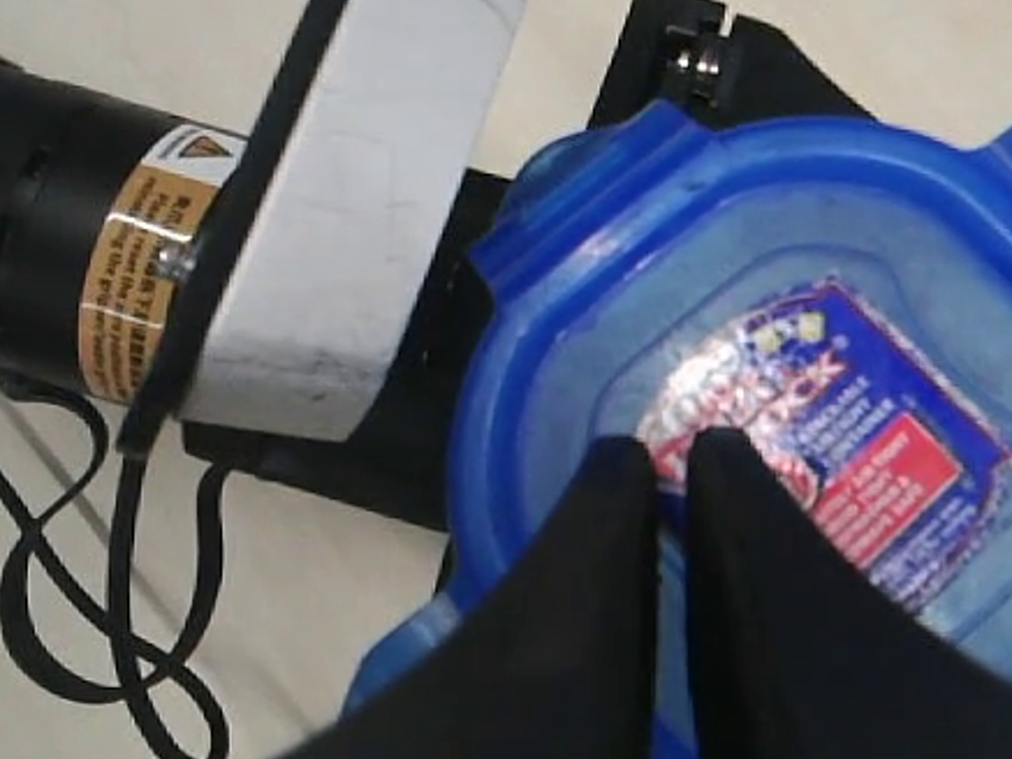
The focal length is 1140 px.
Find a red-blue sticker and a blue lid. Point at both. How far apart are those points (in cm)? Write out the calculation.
Red-blue sticker: pixel (890, 459), depth ≈ 13.4 cm
Blue lid: pixel (946, 336), depth ≈ 13.9 cm
Gap in the image plane ≈ 1.6 cm
Depth gap = 13.9 - 13.4 = 0.5 cm
Distance = √(gap in the image plane² + depth gap²) = √(1.6² + 0.5²) = 1.7 cm
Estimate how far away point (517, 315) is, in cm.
14.3
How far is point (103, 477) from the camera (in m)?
0.326
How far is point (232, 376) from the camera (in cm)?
13.3
